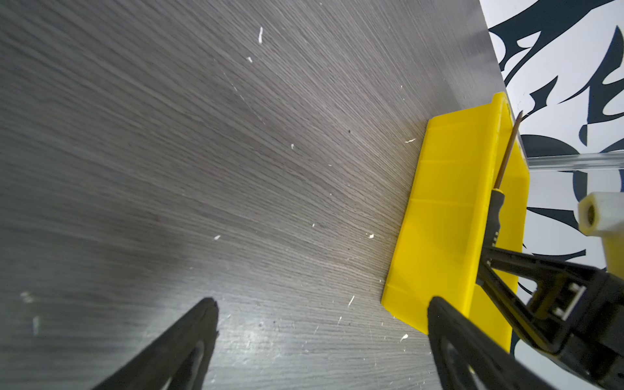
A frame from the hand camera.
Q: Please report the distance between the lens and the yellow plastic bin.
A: Maybe 20 cm.
